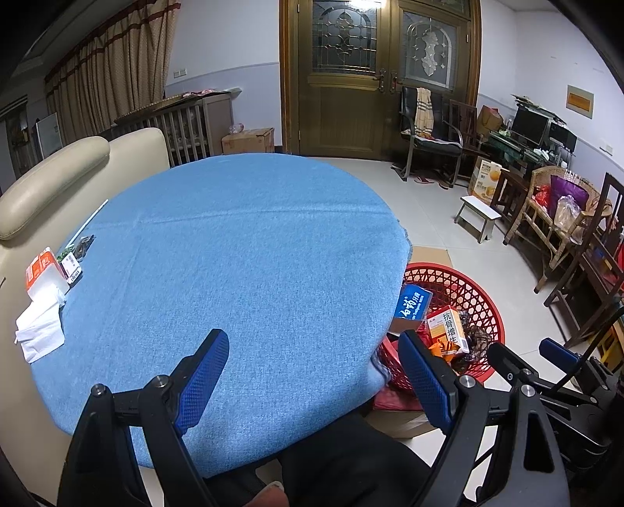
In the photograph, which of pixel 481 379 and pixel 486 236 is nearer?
pixel 481 379

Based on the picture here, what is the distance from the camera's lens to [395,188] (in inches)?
76.76

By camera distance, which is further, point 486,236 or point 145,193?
point 486,236

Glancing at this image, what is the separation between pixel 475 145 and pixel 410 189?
1233 mm

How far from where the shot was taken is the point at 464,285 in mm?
381

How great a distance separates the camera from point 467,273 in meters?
1.171

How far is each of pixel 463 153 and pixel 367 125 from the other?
3.576 feet

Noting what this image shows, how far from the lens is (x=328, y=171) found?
0.601 metres

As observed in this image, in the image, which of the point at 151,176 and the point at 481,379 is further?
the point at 151,176

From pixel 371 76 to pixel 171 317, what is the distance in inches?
107.51

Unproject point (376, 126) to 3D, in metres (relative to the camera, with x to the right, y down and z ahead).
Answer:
(0.721, -1.565, 2.259)

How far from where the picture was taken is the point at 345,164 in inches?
93.19

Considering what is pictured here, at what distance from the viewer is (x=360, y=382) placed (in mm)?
219

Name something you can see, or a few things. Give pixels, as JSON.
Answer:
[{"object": "white straw", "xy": [87, 222]}, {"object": "small card box", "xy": [71, 267]}, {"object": "cream sofa", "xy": [51, 176]}, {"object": "orange pack", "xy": [41, 267]}]

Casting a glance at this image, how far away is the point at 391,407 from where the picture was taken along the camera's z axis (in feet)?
1.114

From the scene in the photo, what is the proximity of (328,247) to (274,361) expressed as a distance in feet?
0.636

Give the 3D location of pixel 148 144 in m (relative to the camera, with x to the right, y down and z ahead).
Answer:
(-0.678, -0.512, 0.727)

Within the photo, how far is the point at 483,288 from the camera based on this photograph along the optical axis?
42.96 inches
